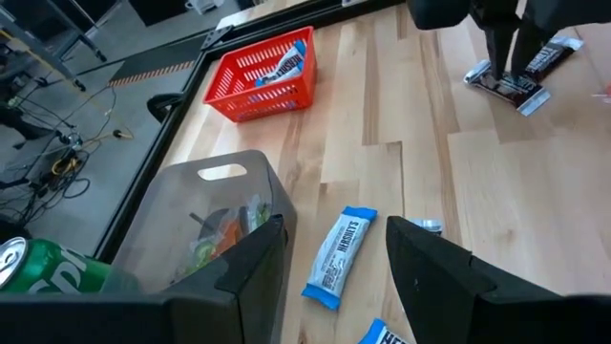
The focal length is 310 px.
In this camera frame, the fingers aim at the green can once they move down.
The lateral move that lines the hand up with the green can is 23.4 cm left.
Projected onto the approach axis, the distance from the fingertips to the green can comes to 11.8 cm.
